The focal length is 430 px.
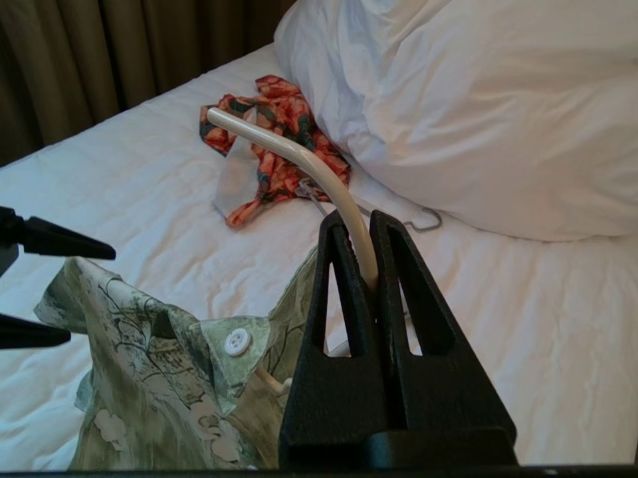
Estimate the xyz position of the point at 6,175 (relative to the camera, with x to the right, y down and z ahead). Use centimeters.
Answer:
(-60.2, -12.2, 83.1)

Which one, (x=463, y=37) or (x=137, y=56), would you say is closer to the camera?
(x=463, y=37)

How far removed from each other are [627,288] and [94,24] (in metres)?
1.679

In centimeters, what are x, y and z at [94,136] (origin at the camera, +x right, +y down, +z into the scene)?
(-49.0, -22.4, 94.0)

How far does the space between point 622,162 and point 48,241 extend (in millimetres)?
901

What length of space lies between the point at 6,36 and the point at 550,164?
1.603 m

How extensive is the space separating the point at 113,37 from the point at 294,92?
34.76 inches

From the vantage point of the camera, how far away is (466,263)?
0.795 m

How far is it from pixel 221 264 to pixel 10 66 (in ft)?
4.026

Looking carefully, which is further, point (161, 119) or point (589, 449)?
point (161, 119)

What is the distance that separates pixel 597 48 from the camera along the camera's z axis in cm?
71.6

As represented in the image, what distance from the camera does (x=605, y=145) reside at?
75.4cm

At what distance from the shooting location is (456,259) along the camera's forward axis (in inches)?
31.51

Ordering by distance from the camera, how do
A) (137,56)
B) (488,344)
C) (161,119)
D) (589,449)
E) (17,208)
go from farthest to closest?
1. (137,56)
2. (161,119)
3. (17,208)
4. (488,344)
5. (589,449)

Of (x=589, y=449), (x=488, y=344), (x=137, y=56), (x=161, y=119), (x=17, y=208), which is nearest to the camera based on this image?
(x=589, y=449)

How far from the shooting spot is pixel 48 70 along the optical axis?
1.353m

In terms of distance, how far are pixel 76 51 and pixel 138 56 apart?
19.6 centimetres

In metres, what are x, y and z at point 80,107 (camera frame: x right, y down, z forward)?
(-0.841, -0.462, 1.516)

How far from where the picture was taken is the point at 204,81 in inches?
44.23

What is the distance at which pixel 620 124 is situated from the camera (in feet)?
2.417

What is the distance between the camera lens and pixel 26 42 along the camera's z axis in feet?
4.217

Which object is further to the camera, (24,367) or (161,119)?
(161,119)

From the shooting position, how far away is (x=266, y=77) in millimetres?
1080
